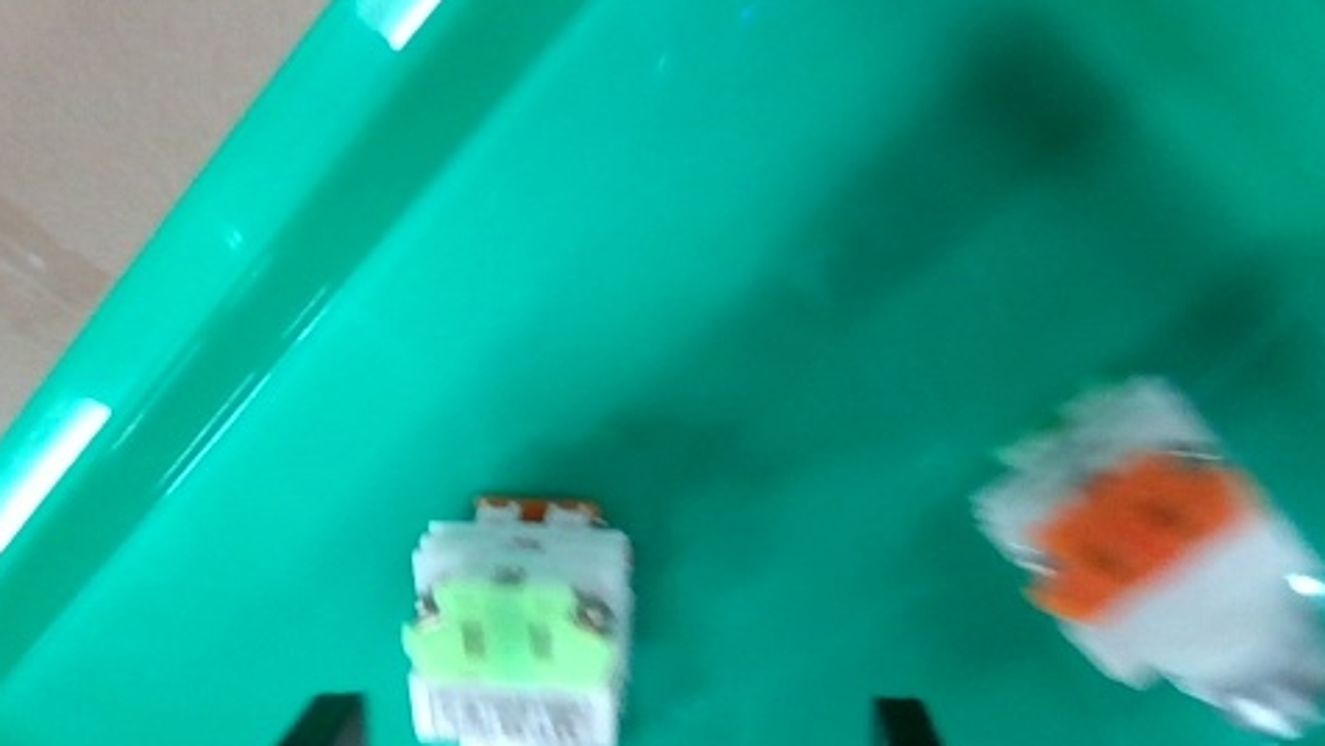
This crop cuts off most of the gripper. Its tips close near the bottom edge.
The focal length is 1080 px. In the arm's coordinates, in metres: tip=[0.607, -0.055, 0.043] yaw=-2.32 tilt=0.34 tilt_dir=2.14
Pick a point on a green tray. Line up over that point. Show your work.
Green tray: at (830, 84)
Spot straight below the gripper: (656, 545)
Error right in the picture ≈ 0.031 m
Error up in the picture ≈ 0.089 m
Picture right, in the arm's axes = (cos(yaw), sin(yaw)) = (cos(-2.32), sin(-2.32)) = (-0.681, -0.732)
Picture up, in the arm's axes = (-sin(yaw), cos(yaw)) = (0.732, -0.681)
Move = error right × picture right + error up × picture up = 0.031 × (-0.681, -0.732) + 0.089 × (0.732, -0.681) = (0.044, -0.083) m
Target = tip + move = (0.607, -0.055) + (0.044, -0.083) = (0.651, -0.138) m
Distance to move = √(0.044² + (-0.083)²) = 0.094 m
Lined up before the move (within 0.02 m)? 0.094 ≥ 0.02, so no
